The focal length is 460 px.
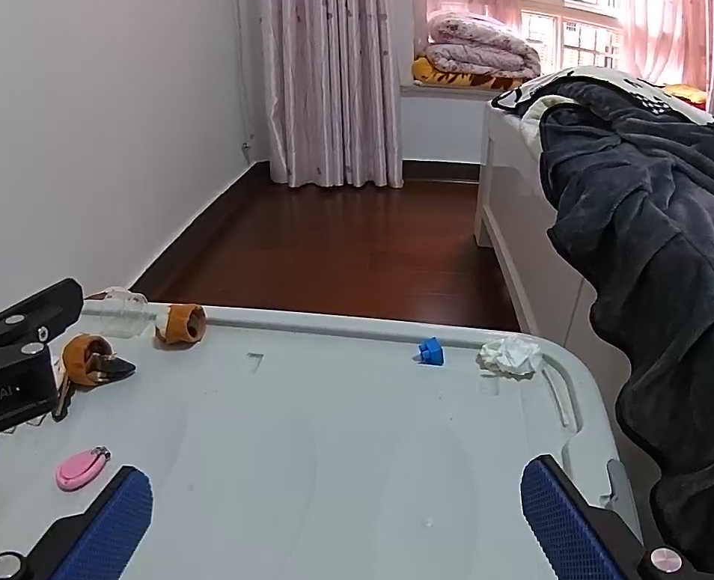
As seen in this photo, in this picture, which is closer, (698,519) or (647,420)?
(698,519)

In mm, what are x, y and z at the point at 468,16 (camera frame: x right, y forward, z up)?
(517, 1802, 1262)

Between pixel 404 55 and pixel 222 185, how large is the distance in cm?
94.5

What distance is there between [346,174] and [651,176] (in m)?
1.646

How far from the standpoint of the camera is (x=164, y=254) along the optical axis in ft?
4.276

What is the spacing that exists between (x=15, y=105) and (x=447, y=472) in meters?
0.923

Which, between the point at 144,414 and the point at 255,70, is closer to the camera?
the point at 144,414

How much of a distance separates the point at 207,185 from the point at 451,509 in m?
1.544

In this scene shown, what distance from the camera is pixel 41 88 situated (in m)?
0.705

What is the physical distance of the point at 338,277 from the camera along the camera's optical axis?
4.525 feet

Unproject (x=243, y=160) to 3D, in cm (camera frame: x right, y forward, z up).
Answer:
(-49.7, 196.0, 58.6)

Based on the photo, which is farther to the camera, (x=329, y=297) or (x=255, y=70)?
(x=255, y=70)

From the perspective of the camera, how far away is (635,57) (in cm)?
211.3

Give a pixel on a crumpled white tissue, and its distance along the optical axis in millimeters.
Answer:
[510, 357], 405 millimeters

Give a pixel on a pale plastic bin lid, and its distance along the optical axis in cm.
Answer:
[333,494], 30.9 cm

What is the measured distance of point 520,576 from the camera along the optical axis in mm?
242

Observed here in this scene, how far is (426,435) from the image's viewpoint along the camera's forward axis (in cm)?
35.4

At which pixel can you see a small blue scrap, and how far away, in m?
(429, 352), 0.421 m

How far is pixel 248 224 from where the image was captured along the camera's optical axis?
5.713 feet

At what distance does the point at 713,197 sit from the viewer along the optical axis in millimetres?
421
